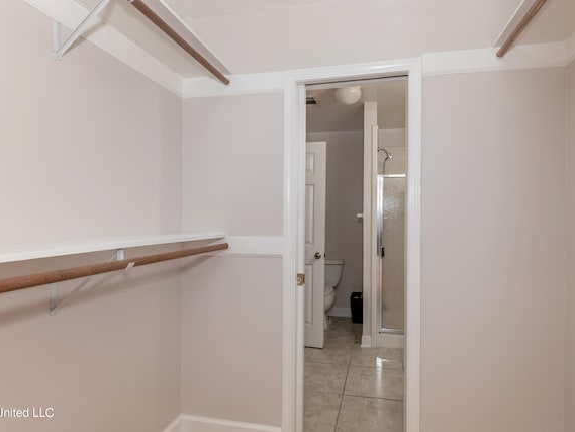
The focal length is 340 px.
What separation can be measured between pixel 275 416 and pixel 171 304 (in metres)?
0.85

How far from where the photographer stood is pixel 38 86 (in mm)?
1213

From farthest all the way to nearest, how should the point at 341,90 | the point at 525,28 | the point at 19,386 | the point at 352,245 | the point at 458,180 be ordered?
the point at 352,245 → the point at 341,90 → the point at 458,180 → the point at 525,28 → the point at 19,386

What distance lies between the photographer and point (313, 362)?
10.0ft

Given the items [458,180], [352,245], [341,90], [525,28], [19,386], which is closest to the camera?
[19,386]

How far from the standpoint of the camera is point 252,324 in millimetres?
1953

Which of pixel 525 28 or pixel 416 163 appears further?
pixel 416 163

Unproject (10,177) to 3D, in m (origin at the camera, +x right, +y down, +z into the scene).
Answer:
(-0.90, -0.13, 1.12)

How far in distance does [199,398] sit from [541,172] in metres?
2.16

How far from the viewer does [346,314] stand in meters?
4.50

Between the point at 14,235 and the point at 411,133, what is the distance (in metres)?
1.70

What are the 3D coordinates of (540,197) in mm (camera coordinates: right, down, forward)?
(1183, -85, 1603)

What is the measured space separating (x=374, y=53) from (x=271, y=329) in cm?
158

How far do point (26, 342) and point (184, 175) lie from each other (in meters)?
1.15

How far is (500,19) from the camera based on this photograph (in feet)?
5.34

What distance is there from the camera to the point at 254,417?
1931 millimetres

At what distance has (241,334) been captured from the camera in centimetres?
197

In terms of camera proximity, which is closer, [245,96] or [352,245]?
[245,96]

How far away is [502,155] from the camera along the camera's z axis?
164 cm

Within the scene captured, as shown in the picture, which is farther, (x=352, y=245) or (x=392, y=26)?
(x=352, y=245)

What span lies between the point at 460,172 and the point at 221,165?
4.20 ft

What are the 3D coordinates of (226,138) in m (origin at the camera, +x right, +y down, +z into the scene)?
(-0.35, -0.45, 2.01)

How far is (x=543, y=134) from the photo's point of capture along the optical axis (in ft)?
5.25
